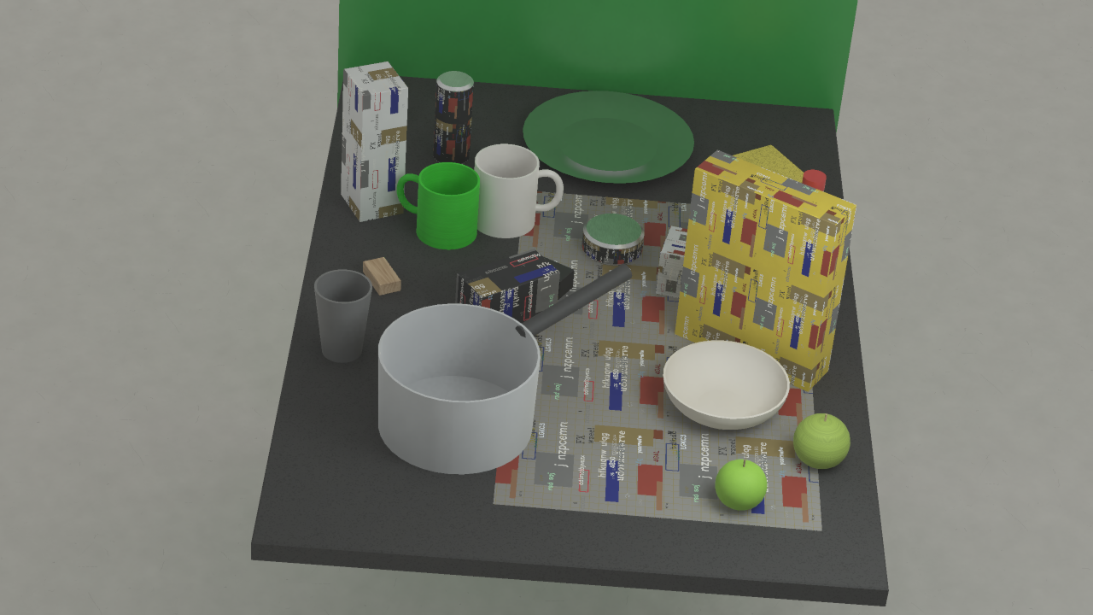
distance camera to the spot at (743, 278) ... 3.13 metres.
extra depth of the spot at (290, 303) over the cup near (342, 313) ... 1.39 metres.
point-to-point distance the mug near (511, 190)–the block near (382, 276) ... 0.22 metres.
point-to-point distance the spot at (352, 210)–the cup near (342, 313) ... 0.37 metres.
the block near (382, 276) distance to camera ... 3.28 metres.
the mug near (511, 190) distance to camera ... 3.35 metres.
